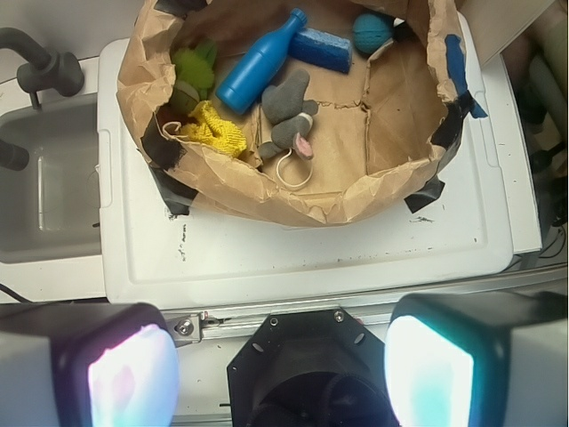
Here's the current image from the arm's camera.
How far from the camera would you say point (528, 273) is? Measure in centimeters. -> ~27.7 centimeters
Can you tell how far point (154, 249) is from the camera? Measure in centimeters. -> ~28.8 centimeters
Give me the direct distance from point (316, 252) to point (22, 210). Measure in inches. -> ~13.0 inches
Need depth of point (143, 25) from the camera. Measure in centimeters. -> ~19.0 centimeters
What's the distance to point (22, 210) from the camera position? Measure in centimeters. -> ~31.4 centimeters
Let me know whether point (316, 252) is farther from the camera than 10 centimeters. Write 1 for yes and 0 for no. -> 1
